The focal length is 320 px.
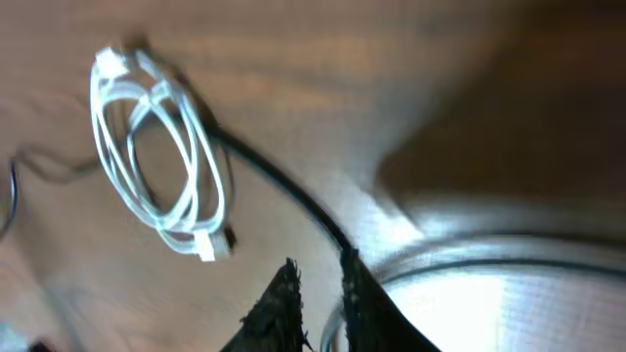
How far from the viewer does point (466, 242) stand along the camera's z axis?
104 millimetres

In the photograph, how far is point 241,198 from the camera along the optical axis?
0.512 feet

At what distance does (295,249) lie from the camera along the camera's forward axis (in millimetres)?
147

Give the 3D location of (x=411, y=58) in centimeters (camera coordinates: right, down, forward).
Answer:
(3.1, -3.5, 9.6)

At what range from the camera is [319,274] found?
14.3 centimetres

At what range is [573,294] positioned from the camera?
92 mm

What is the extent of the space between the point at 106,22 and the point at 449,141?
0.19 m

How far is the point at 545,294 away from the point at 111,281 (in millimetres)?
318

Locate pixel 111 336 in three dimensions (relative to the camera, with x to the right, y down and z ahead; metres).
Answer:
(-0.210, 0.171, 0.331)

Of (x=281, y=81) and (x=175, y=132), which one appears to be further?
(x=175, y=132)

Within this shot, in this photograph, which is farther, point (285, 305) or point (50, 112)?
point (50, 112)

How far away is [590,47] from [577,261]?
58mm

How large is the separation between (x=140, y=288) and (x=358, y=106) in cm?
23.9

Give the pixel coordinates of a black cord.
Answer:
(289,186)

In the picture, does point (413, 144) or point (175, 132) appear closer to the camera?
point (413, 144)

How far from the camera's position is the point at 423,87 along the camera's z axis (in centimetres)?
9.7

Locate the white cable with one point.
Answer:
(197, 176)

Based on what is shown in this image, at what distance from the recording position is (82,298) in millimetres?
342

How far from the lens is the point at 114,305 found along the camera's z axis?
0.968 feet
